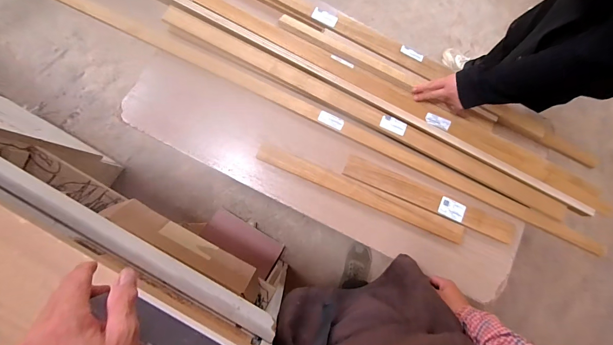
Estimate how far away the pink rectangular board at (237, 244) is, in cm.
117.5
